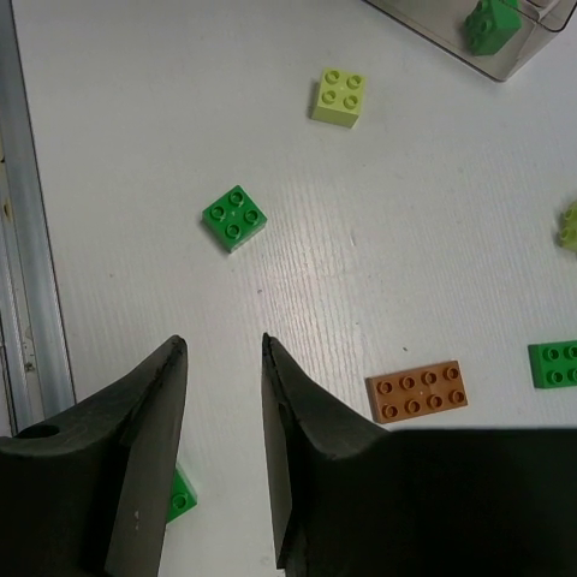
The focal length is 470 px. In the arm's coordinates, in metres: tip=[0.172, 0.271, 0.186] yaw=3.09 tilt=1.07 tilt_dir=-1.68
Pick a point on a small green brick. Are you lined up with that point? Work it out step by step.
Small green brick: at (492, 23)
Where the gripper would land if it went straight down: (209, 366)
Gap right in the picture ≈ 0.197 m
Gap up in the picture ≈ 0.242 m
Picture right, in the arm's axes = (cos(yaw), sin(yaw)) = (cos(3.09), sin(3.09)) = (-0.999, 0.052)
Picture up, in the arm's axes = (-sin(yaw), cos(yaw)) = (-0.052, -0.999)
Move = gap right · picture right + gap up · picture up = 0.197 · (-0.999, 0.052) + 0.242 · (-0.052, -0.999) = (-0.209, -0.232) m
Target = tip + move = (0.172, 0.271) + (-0.209, -0.232) = (-0.037, 0.039) m
Length of the move = √((-0.209)² + (-0.232)²) = 0.312 m
Lined up (within 0.02 m)? 0.312 ≥ 0.02, so no
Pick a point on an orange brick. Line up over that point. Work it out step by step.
Orange brick: at (430, 390)
Where the gripper would land if it went straight down: (209, 366)
Gap right in the picture ≈ 0.152 m
Gap up in the picture ≈ -0.015 m
Picture right, in the arm's axes = (cos(yaw), sin(yaw)) = (cos(3.09), sin(3.09)) = (-0.999, 0.052)
Picture up, in the arm's axes = (-sin(yaw), cos(yaw)) = (-0.052, -0.999)
Move = gap right · picture right + gap up · picture up = 0.152 · (-0.999, 0.052) + (-0.015) · (-0.052, -0.999) = (-0.151, 0.023) m
Target = tip + move = (0.172, 0.271) + (-0.151, 0.023) = (0.021, 0.294) m
Length of the move = √((-0.151)² + 0.023²) = 0.153 m
Lined up to begin with (within 0.02 m)? 0.153 ≥ 0.02, so no
